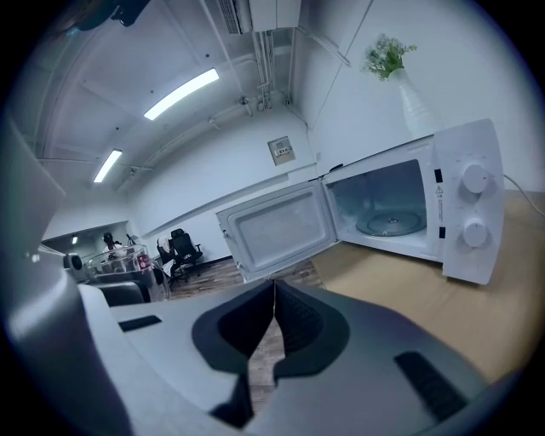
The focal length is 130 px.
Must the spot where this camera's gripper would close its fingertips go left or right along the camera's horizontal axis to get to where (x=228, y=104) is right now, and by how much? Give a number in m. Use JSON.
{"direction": "left", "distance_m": 0.990}

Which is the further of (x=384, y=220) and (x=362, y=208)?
(x=362, y=208)

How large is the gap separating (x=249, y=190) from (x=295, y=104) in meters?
2.299

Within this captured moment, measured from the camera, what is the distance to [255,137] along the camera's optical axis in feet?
8.439

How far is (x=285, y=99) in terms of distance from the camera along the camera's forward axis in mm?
2290

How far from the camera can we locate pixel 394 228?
292 mm

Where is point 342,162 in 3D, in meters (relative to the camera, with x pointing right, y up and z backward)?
(0.999, 0.836, -1.704)

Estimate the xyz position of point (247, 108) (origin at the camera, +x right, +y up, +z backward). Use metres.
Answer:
(-0.601, 2.330, -2.210)

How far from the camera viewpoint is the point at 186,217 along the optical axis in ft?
9.526

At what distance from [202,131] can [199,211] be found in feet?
6.380

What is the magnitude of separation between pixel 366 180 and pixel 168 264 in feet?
12.076

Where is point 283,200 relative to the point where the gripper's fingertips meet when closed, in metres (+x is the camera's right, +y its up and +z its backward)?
(0.030, 0.109, -0.293)

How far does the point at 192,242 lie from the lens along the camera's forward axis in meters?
3.018

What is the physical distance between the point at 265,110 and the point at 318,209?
127.26 inches

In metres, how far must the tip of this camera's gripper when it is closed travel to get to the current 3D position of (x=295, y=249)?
0.328

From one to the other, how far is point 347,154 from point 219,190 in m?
2.589

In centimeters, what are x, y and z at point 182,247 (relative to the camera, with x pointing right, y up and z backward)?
(-238.7, -74.9, -284.2)

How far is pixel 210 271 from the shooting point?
2.686 metres

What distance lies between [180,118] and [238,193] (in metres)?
2.162

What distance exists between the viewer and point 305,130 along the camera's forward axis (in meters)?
2.518

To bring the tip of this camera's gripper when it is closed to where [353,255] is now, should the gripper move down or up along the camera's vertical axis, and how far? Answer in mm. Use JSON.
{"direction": "down", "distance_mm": 61}

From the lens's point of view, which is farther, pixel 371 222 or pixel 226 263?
pixel 226 263

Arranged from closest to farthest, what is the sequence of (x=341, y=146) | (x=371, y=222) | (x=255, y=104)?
(x=371, y=222) → (x=341, y=146) → (x=255, y=104)

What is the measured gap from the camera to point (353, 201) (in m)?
0.486

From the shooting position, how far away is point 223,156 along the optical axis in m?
2.639

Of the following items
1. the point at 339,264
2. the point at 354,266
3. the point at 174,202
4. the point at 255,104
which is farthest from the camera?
the point at 174,202

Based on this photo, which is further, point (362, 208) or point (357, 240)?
point (362, 208)
